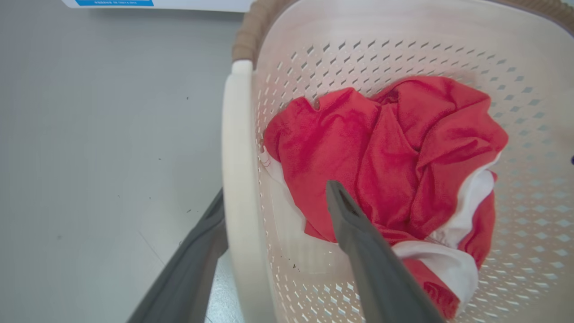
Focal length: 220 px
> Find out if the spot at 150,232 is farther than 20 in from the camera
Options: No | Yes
No
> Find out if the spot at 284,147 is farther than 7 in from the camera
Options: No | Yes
Yes
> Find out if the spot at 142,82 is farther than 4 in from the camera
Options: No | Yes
Yes
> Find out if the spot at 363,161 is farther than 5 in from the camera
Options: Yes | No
Yes
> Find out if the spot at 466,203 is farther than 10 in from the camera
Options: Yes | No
No
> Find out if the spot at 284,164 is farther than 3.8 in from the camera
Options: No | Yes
Yes
